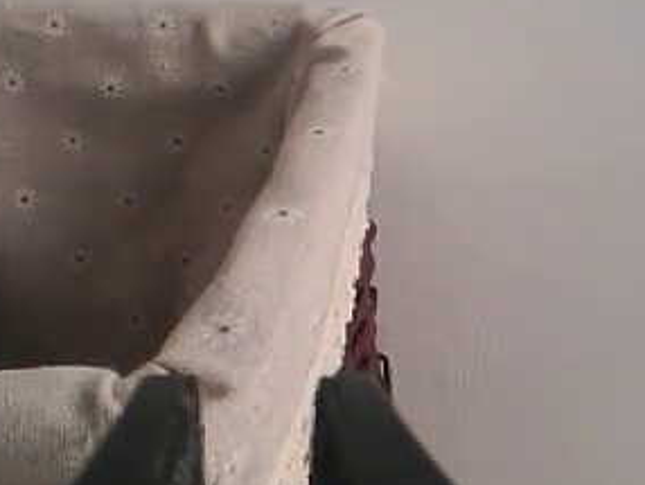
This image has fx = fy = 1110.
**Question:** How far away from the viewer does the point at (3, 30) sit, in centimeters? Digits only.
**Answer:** 42.8

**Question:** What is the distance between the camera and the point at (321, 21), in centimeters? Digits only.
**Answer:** 42.1

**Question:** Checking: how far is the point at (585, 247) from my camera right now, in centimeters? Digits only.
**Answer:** 46.7

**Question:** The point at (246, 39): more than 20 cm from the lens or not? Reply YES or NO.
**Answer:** YES.

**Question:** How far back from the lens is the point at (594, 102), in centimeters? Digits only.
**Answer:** 43.4

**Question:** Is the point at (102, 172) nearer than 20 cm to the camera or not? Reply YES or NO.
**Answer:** NO.

